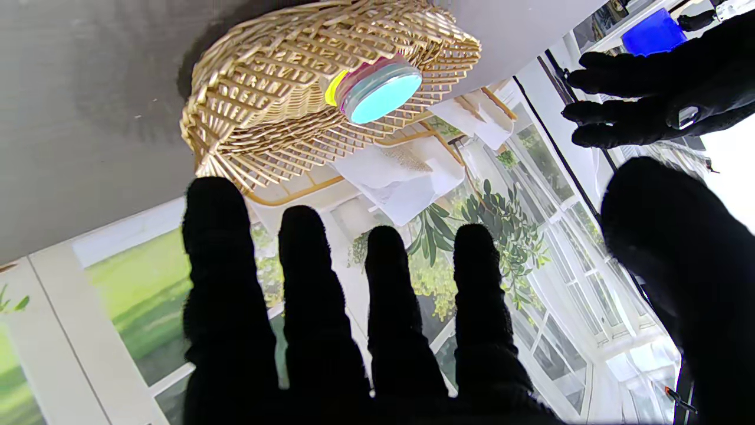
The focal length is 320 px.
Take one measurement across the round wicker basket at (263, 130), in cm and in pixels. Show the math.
Physical size: about 25.6 cm
Edges: (182, 136), (454, 21)
Apparent size = sqrt((454 - 182)^2 + (136 - 21)^2) = 295 px
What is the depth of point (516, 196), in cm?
102.2
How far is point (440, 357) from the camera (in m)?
0.616
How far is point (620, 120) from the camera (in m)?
0.276
